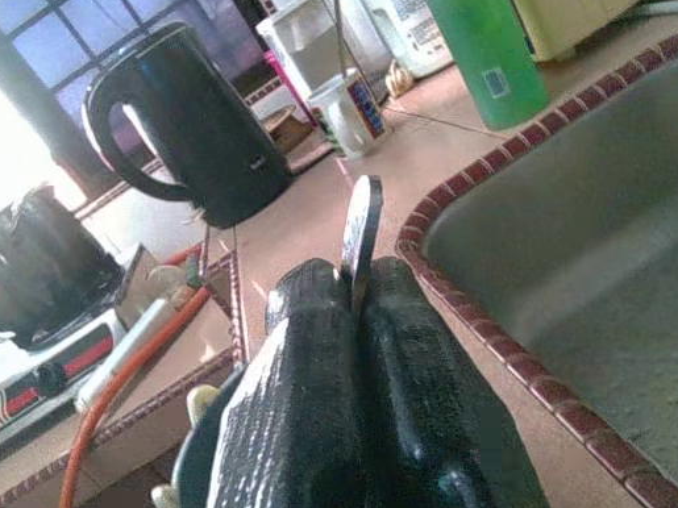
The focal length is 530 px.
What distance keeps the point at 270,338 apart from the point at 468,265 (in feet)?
1.35

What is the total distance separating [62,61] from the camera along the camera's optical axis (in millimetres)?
1110

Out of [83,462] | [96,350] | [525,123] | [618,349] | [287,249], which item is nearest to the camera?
[618,349]

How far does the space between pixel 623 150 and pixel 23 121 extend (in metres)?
1.14

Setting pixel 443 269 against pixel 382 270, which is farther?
pixel 443 269

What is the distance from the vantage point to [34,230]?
0.80 meters

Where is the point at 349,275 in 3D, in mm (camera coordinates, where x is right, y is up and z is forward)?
(2, -4, 90)

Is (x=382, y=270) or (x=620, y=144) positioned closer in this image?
(x=382, y=270)

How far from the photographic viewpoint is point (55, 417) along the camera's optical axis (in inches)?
30.32

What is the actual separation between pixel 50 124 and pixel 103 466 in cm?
78.6

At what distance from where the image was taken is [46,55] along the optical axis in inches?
43.23

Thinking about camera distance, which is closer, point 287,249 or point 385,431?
point 385,431

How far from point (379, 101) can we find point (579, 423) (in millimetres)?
700

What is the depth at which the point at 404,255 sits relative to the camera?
0.40m

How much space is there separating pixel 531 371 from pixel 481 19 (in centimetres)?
32.2

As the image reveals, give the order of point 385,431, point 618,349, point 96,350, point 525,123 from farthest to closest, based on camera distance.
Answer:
point 96,350 → point 525,123 → point 618,349 → point 385,431

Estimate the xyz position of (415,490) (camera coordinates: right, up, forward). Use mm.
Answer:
(8, -26, 59)

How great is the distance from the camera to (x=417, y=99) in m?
0.74

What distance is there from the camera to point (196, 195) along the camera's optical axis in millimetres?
719

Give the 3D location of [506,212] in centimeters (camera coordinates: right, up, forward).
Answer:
(14.6, 3.6, 47.1)

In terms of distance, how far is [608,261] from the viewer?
1.598 feet

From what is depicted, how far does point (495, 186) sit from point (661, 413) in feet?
0.69

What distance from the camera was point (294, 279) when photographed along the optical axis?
8.8 centimetres
